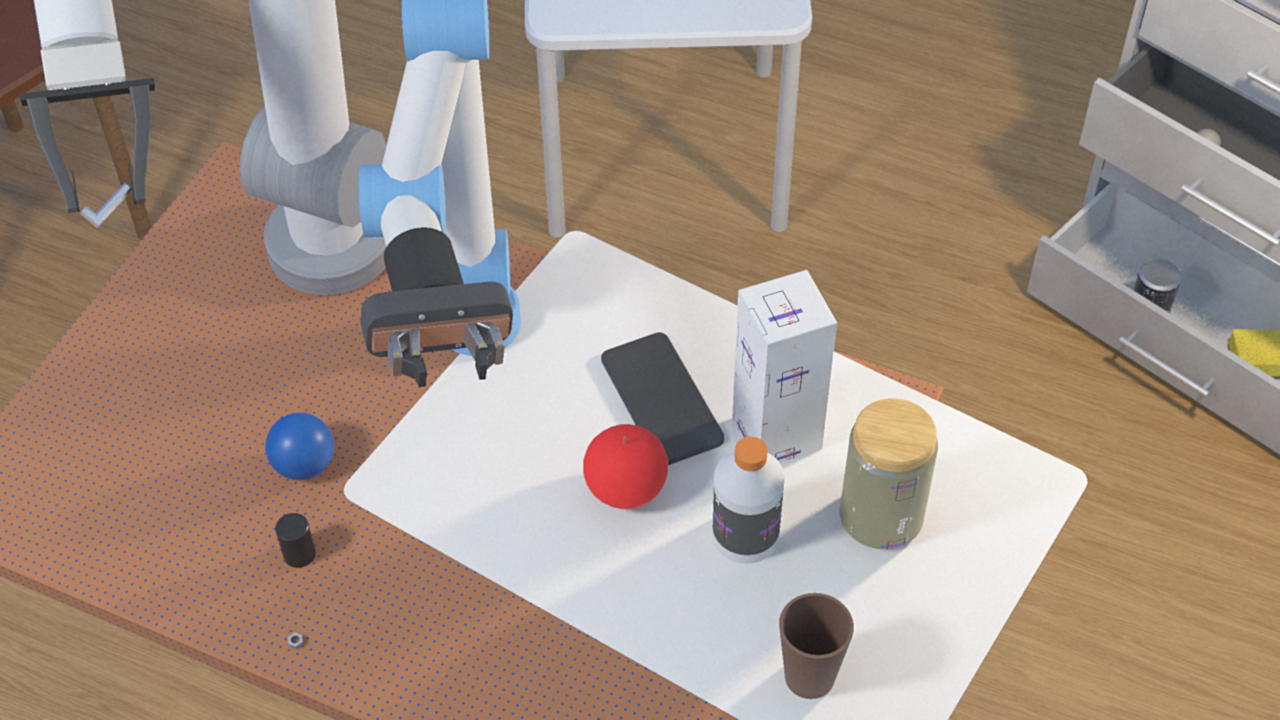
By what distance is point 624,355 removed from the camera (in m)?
1.949

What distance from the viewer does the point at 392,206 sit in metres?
1.695

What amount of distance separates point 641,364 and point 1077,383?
1288 millimetres

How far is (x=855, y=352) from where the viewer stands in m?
3.065

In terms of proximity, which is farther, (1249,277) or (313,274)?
(1249,277)

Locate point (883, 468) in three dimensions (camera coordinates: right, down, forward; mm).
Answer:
(220, 98, 1707)

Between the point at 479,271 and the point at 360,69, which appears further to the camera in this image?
the point at 360,69

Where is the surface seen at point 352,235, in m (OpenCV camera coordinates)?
(-0.305, -0.132, 1.999)

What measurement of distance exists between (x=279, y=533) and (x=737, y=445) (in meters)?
0.439

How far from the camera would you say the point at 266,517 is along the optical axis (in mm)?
1840

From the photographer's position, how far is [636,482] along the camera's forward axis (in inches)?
70.45

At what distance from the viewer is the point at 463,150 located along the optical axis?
176.6 centimetres

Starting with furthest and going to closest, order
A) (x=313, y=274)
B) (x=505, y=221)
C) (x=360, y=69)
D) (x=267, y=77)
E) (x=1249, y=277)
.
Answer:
(x=360, y=69)
(x=505, y=221)
(x=1249, y=277)
(x=313, y=274)
(x=267, y=77)

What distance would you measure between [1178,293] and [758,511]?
160.3 centimetres

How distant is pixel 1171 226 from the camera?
10.157 feet

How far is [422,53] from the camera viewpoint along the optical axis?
167.4 cm

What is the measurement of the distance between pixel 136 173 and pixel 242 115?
1.859m
